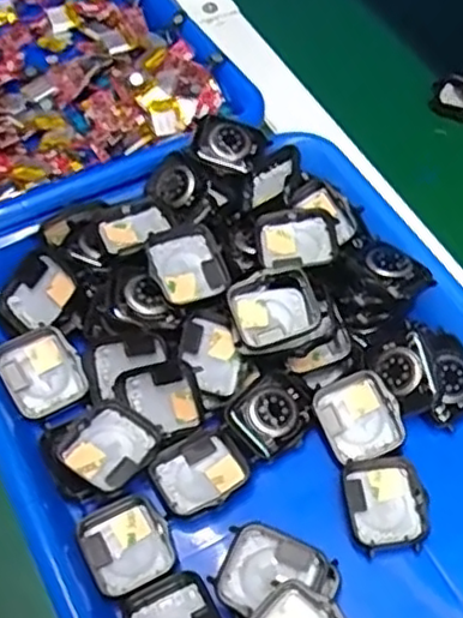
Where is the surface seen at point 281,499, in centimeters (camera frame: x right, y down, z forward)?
(2.3, 9.0, 34.9)

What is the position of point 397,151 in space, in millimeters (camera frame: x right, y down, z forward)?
(212, -198, 974)

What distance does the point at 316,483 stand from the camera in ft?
1.163

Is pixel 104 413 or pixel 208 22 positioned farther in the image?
pixel 208 22

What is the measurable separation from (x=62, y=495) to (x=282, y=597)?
0.391ft

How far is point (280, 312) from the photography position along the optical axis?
0.394m

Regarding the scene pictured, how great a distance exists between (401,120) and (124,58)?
487 millimetres

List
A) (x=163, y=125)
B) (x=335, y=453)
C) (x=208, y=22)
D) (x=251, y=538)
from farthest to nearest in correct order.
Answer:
(x=208, y=22), (x=163, y=125), (x=335, y=453), (x=251, y=538)

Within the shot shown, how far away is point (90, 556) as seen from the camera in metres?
0.343

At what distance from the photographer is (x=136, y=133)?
49.8 cm

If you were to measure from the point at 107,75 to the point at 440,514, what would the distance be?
0.356 m

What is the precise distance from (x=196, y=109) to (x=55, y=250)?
0.476ft

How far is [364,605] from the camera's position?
0.319 meters

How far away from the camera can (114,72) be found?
529mm

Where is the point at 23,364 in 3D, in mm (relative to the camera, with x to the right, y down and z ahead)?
(-106, 29, 399)

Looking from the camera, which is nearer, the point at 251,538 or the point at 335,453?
the point at 251,538

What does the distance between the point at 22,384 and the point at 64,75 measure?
238 mm

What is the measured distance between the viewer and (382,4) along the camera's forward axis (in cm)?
80.1

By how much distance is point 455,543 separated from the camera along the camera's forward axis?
338 mm

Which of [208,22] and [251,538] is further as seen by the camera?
[208,22]

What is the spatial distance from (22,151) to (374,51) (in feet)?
1.605

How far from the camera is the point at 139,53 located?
21.15 inches

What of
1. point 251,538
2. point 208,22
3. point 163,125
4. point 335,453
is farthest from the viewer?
point 208,22
